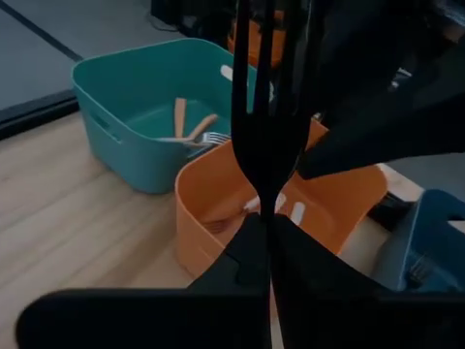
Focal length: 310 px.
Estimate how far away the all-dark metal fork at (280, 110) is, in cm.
9.3
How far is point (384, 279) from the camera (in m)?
0.368
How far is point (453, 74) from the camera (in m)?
0.095
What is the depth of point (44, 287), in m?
0.319
